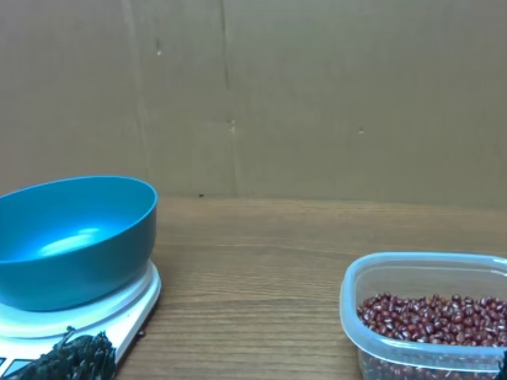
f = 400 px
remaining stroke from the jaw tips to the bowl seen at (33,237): 11.1 in.
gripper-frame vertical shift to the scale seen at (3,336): Down by 6.0 in.
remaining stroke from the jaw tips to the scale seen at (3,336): 6.9 in.
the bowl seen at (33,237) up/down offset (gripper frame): Down by 4.8 in.
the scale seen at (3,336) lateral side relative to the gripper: Left.
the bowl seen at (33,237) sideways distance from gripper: Left by 11.1 in.
